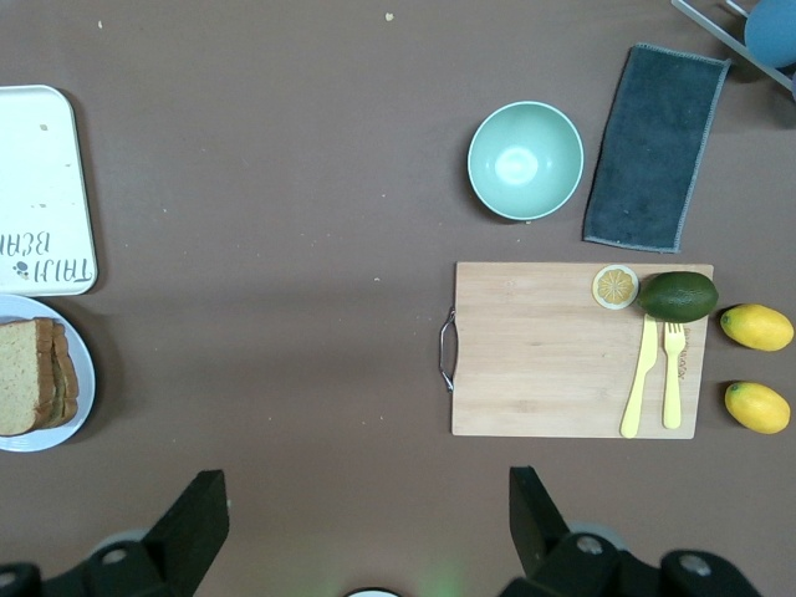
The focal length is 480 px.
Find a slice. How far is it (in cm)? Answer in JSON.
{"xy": [26, 341], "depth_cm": 59.5}
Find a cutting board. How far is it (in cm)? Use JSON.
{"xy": [545, 357], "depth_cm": 63.8}
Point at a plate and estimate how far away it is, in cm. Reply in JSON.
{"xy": [15, 307], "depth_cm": 63.2}
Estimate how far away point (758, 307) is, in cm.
60.0
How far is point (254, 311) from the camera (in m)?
0.651
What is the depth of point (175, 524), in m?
0.117
